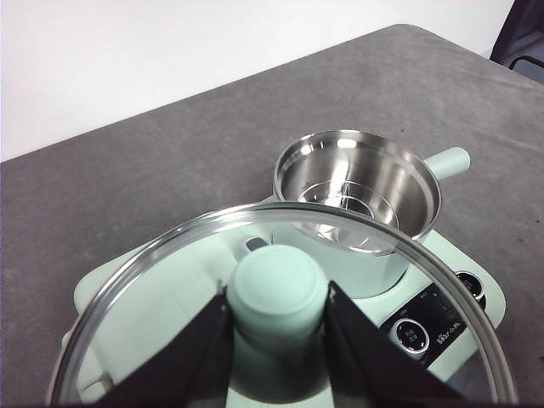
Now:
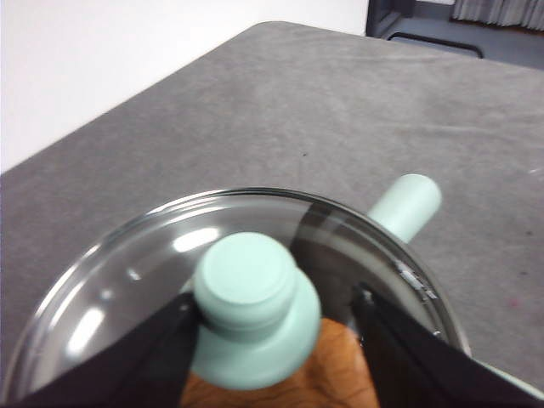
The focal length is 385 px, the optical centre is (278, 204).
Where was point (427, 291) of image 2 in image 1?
moved
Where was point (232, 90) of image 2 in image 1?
[363, 73]
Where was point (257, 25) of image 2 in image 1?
[397, 26]
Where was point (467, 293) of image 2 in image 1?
[476, 237]
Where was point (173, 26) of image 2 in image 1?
[335, 16]
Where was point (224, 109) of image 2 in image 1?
[354, 85]
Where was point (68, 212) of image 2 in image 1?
[246, 123]
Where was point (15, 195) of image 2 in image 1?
[217, 104]
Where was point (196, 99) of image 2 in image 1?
[336, 73]
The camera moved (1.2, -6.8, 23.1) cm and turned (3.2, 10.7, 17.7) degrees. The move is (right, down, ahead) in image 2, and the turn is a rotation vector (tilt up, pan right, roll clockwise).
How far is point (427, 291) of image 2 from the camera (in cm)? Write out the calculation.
In image 1: it moved, so can't triangulate
Depth by eye ≈ 15.1 cm
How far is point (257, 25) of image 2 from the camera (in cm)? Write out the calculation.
In image 1: (397, 26)
Lens distortion: small
Corrected for the turn = (397, 26) rotated by (-3.2, -10.7, -17.7) degrees = (268, 40)
Shift in y = 40 - 25 = 15 px
Pixels from centre = 40 - 204 = -164 px
Depth = (focal length × move down - pixels from centre × move ahead) / shift = (385 × (-6.8) - (-164) × 23.1) / 15 = (-2618 - (-3788.4)) / 15 = 1170.4 / 15 = 78.0 cm
